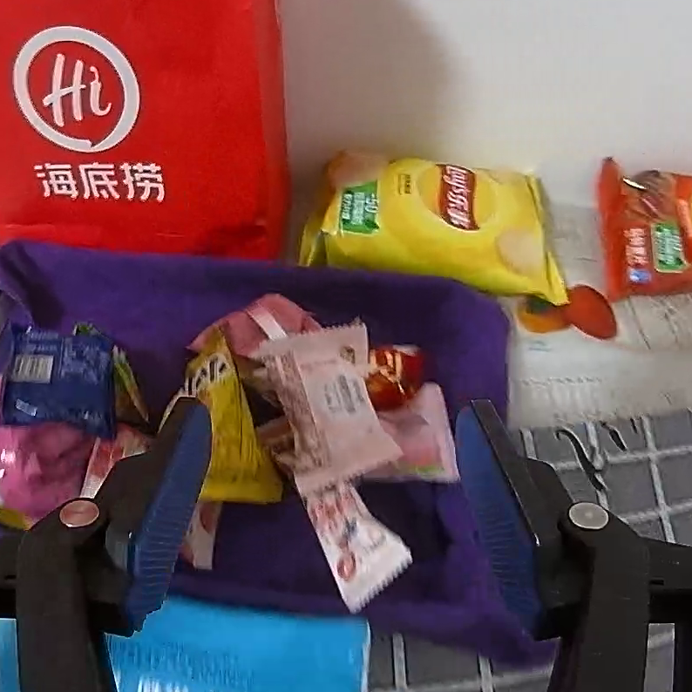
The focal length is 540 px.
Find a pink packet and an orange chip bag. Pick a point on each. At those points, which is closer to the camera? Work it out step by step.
Pink packet: pixel (340, 437), depth: about 24.8 cm
Orange chip bag: pixel (674, 233), depth: about 37.3 cm
Comparison: 24.8 < 37.3
Answer: pink packet
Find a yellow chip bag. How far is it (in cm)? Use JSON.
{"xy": [417, 217], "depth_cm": 36.9}
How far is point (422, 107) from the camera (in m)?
0.398
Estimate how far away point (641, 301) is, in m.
0.384
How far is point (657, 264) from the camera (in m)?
0.368
